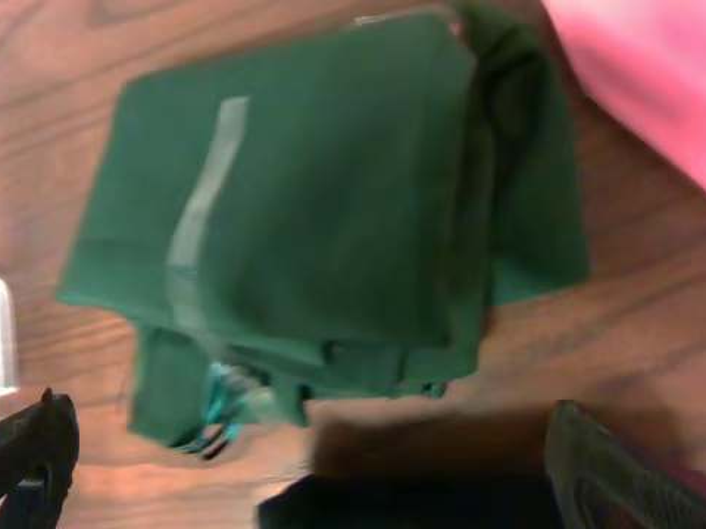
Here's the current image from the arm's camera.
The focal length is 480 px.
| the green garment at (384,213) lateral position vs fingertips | 1.9 cm right. |
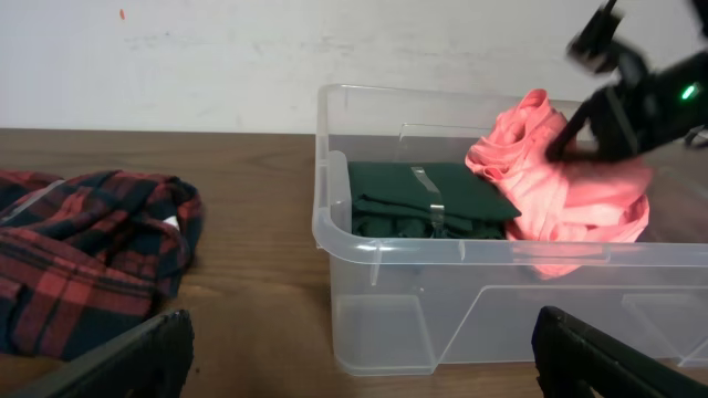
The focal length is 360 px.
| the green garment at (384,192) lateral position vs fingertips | 2.6 cm right. |
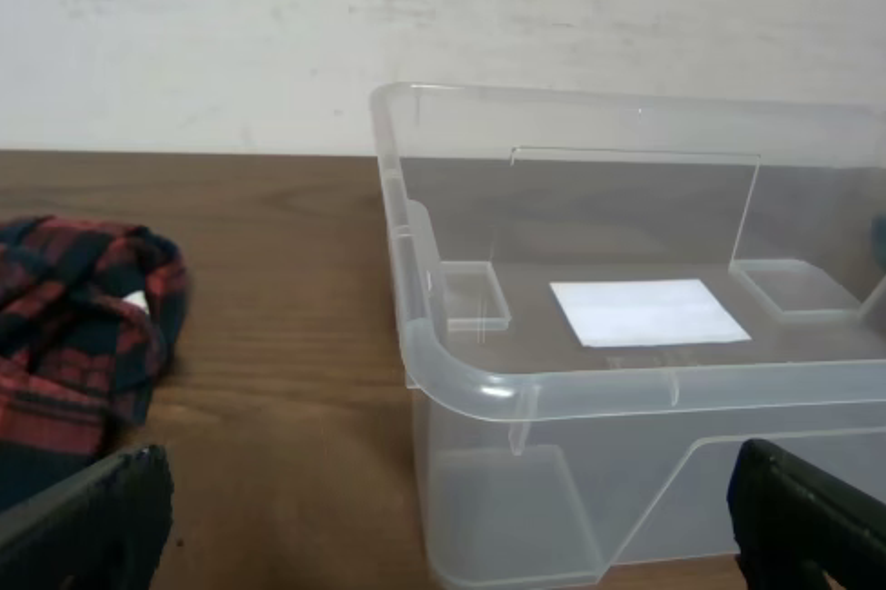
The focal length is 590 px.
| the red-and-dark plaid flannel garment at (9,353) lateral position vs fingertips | 20.4 cm left. |
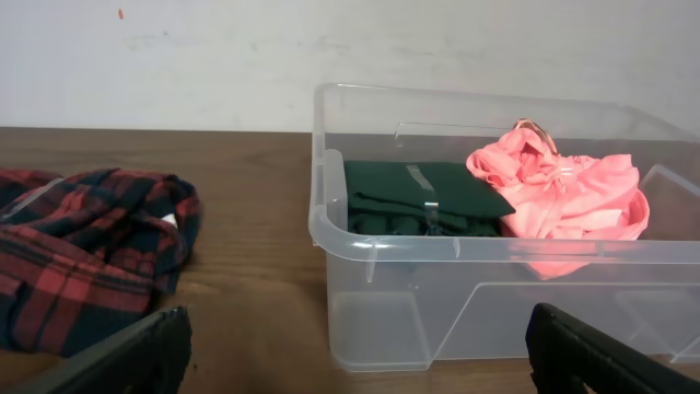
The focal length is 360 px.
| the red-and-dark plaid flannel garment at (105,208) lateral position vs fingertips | 20.5 cm left. |
